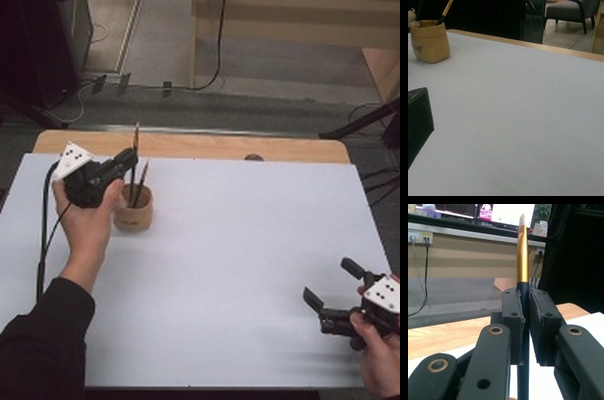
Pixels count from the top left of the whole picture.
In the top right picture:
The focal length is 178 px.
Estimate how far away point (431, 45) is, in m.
0.37
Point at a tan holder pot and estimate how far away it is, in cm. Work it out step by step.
Position in the image: (430, 42)
Edges: (412, 44), (447, 38)
Span in the image = sqrt((447 - 412)**2 + (44 - 38)**2) = 36 px
Physical span ~ 7.4 cm
Depth = focal length * physical span / span in the image = 178 * 7.4 / 36 = 36.6 cm
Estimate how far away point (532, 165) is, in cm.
17.4
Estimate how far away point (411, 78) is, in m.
0.34
